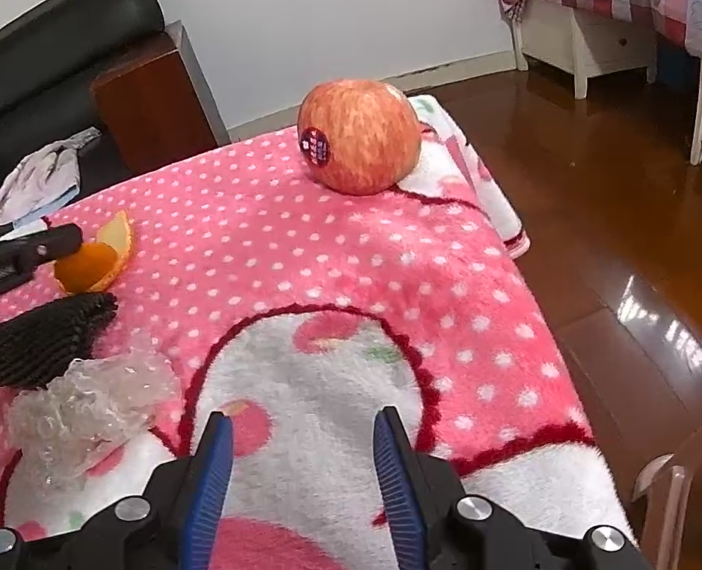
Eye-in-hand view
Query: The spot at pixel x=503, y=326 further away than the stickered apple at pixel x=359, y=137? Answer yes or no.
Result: no
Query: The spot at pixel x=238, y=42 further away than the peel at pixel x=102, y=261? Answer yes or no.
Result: yes
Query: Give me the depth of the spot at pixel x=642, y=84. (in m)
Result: 1.447 metres
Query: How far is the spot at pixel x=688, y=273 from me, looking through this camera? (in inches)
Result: 31.7 inches
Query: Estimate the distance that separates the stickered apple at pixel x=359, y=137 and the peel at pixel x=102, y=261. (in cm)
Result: 18.1 centimetres
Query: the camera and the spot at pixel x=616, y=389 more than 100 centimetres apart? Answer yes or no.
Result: no
